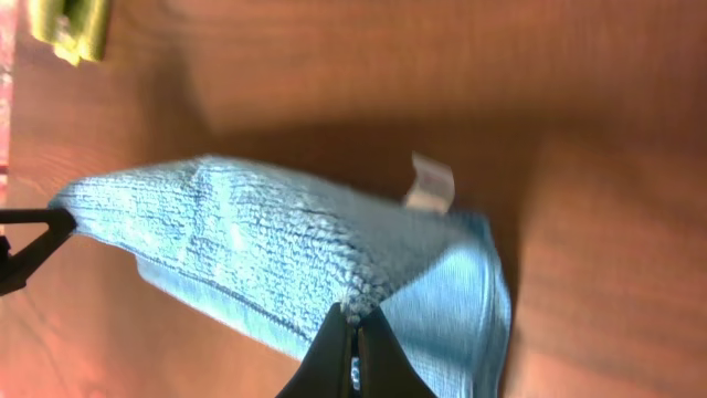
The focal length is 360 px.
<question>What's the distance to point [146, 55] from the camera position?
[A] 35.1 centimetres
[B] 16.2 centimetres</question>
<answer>[A] 35.1 centimetres</answer>
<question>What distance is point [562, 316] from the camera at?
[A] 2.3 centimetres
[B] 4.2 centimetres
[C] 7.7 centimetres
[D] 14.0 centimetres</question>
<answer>[D] 14.0 centimetres</answer>
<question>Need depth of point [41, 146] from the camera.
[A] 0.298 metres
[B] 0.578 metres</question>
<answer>[B] 0.578 metres</answer>
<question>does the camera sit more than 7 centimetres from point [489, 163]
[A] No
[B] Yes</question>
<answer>[B] Yes</answer>
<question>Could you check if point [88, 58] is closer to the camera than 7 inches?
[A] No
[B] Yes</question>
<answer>[A] No</answer>
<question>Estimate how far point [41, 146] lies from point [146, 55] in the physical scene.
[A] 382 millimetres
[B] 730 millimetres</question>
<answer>[A] 382 millimetres</answer>
